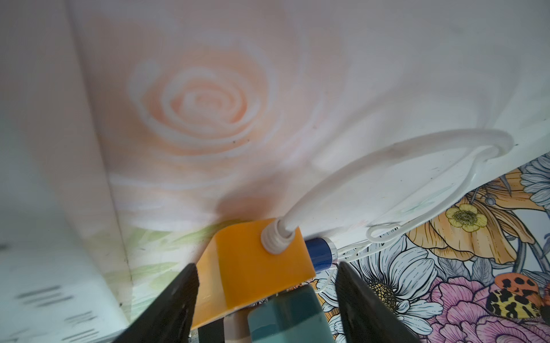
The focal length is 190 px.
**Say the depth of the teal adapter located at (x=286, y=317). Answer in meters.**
Depth: 0.100 m.

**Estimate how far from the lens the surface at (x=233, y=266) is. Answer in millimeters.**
Maybe 94 mm.

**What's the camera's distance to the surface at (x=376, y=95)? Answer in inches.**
Roughly 3.1 in.

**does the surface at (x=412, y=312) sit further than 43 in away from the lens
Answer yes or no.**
no

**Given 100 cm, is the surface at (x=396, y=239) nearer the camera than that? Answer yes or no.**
yes

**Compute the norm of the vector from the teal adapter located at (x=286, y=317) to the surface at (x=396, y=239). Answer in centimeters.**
Roughly 54.7 cm.

